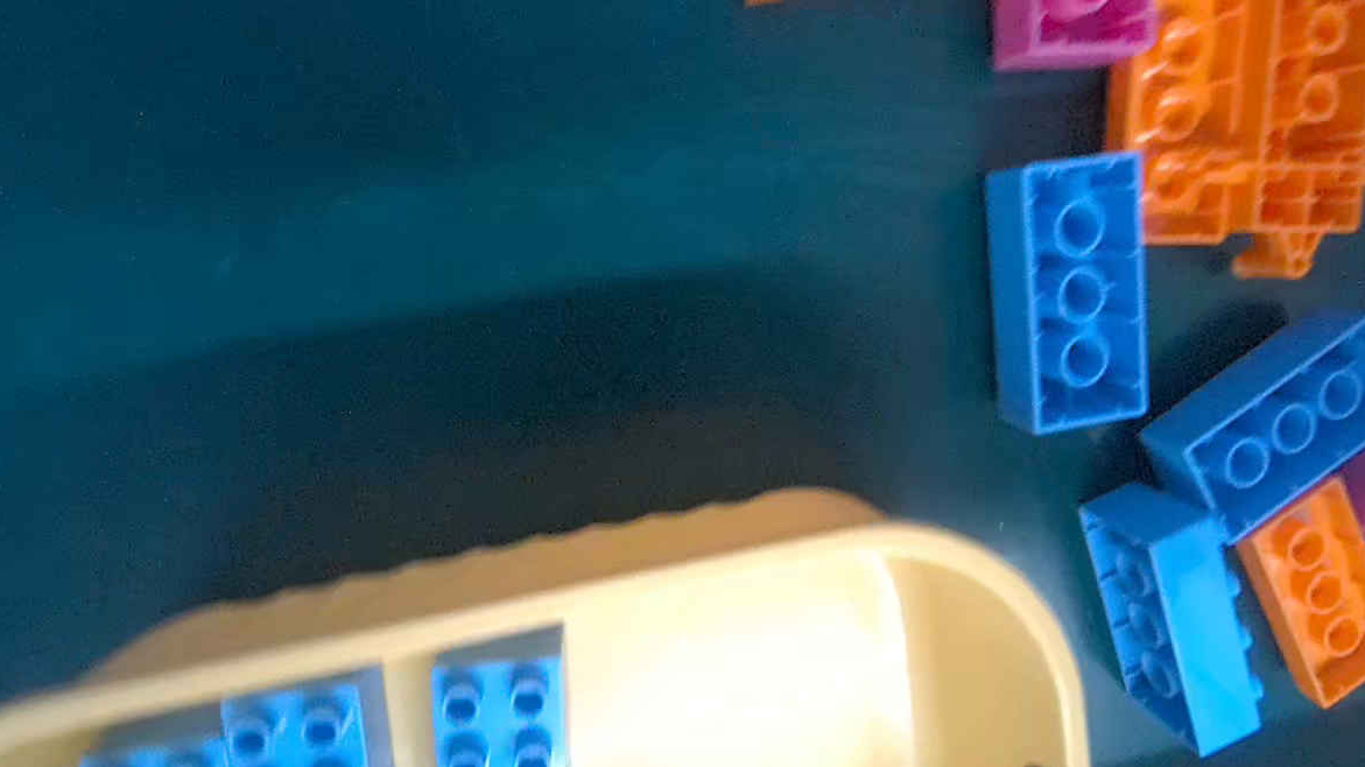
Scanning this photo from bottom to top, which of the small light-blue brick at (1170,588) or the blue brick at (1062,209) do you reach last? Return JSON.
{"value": "the blue brick"}
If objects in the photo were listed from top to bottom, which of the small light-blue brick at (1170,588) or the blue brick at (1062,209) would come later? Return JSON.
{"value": "the small light-blue brick"}
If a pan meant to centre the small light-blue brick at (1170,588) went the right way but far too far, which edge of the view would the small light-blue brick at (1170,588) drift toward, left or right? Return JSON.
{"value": "left"}
